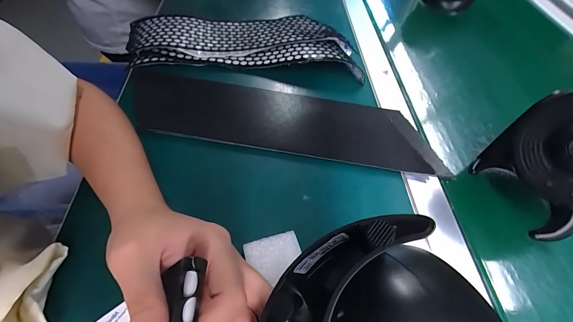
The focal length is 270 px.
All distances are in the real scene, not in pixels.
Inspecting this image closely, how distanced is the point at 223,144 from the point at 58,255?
7.02 inches

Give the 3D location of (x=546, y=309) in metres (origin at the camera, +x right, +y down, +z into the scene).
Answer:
(0.234, 0.134, 0.245)

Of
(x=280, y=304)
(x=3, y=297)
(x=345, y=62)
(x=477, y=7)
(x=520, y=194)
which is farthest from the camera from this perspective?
(x=477, y=7)

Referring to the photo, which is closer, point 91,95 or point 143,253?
point 143,253

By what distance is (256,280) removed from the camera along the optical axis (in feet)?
0.509

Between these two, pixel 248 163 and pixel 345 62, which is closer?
pixel 248 163

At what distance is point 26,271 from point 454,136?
455 mm

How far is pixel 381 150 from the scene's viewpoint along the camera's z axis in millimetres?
352

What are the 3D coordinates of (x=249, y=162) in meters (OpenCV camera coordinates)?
(-0.042, 0.002, 0.315)

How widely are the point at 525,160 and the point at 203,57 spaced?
410mm

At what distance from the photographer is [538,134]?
0.870ft

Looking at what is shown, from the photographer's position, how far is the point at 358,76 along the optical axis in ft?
1.344

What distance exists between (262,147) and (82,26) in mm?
746

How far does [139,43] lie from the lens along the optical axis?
0.386 m

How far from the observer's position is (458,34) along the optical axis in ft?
2.186

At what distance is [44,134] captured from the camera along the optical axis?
202 mm

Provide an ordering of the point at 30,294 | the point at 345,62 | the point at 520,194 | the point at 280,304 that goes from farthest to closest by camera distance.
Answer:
the point at 345,62, the point at 520,194, the point at 30,294, the point at 280,304

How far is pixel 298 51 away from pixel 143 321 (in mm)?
368

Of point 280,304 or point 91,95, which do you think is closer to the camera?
point 280,304

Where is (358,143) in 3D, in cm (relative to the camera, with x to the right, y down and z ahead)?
(9.3, -2.2, 35.1)

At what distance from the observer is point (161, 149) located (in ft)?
1.019

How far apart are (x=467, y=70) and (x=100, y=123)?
881 mm

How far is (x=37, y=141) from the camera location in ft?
0.665
